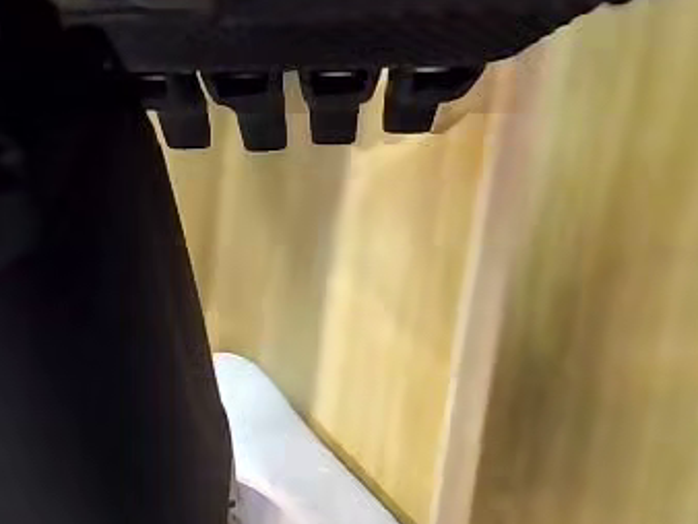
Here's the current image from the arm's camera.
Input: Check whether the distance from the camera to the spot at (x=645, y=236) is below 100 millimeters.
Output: no
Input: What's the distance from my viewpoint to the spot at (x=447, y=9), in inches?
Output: About 2.2 inches from the camera.
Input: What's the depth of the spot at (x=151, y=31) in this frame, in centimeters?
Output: Estimated at 5.8 centimeters.
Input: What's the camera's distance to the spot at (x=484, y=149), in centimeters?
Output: 17.6 centimeters or so.
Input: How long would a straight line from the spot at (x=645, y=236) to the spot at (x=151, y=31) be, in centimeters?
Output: Close to 13.2 centimeters.
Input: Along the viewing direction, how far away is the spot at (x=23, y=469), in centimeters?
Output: Around 5.5 centimeters.
